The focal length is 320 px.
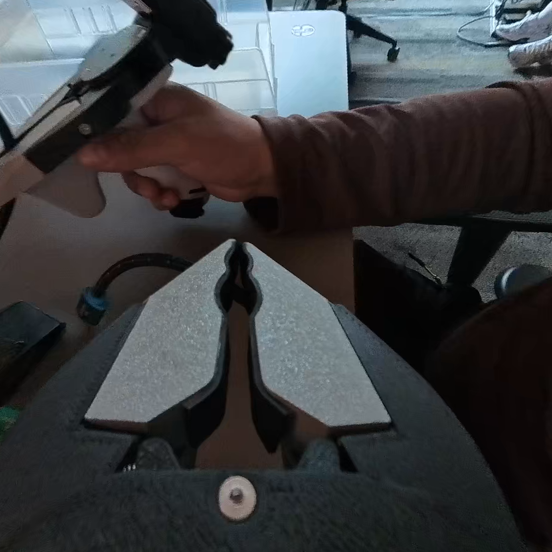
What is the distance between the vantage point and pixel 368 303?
0.39m

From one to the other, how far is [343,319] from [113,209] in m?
0.27

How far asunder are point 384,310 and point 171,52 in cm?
32.3

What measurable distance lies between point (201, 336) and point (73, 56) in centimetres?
50.9

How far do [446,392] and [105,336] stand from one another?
12.76 inches

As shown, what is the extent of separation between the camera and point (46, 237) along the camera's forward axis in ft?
0.86

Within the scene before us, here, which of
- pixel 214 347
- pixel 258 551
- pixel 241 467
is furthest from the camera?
pixel 241 467

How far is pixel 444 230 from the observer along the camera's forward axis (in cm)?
131.2

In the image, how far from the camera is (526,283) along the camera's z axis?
3.554ft

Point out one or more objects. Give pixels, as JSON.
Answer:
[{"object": "blue-collared cable", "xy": [92, 302]}]

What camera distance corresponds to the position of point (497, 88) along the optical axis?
27.9 cm

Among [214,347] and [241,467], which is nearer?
[214,347]

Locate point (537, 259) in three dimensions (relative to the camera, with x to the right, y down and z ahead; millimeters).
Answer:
(889, -62, 1234)

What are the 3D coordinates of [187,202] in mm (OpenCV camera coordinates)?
(-74, -60, 252)

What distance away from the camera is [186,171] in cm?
21.1

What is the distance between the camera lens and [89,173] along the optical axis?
19.2 cm

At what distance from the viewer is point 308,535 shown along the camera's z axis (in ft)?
0.15
